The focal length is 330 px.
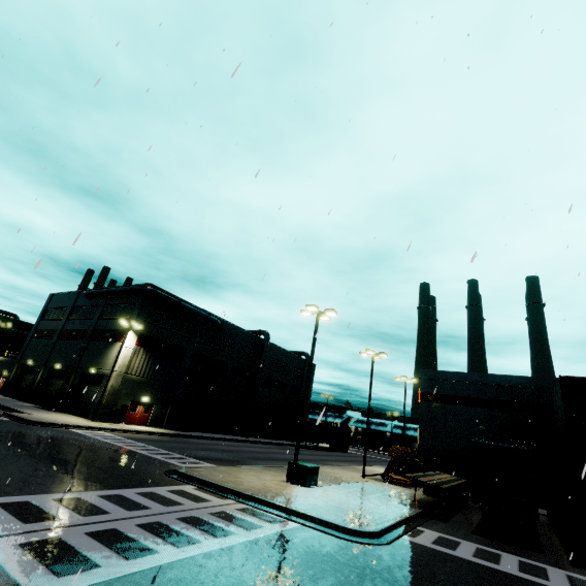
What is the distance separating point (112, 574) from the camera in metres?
6.86

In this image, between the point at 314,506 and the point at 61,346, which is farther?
the point at 61,346

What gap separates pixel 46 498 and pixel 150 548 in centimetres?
455

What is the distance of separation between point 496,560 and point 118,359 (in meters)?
35.2

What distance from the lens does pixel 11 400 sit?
41.1 meters

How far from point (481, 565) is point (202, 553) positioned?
30.3 ft

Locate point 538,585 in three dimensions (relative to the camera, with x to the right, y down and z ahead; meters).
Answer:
(7.51, 8.94, 10.10)

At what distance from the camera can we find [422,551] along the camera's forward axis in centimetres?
1151

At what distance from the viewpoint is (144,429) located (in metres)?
34.4

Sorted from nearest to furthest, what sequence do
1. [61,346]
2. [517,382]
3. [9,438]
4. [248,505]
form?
1. [248,505]
2. [9,438]
3. [517,382]
4. [61,346]

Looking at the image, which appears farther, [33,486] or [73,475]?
[73,475]

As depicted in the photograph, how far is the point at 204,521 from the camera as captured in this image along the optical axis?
1084 centimetres

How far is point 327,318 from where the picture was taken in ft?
72.4

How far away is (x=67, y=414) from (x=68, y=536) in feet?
113

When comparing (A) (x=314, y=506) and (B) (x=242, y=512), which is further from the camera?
(A) (x=314, y=506)

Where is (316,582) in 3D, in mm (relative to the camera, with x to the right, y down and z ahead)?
(574, 6737, 7919)

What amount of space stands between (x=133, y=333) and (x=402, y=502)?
30624 millimetres

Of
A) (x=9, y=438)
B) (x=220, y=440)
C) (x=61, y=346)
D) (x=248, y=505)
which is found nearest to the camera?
(x=248, y=505)

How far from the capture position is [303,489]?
17.4 m

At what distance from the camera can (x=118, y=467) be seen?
53.7 ft

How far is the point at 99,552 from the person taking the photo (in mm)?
7669

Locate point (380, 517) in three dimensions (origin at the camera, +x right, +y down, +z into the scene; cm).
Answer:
(374, 950, 1416)

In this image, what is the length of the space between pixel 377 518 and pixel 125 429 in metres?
25.7
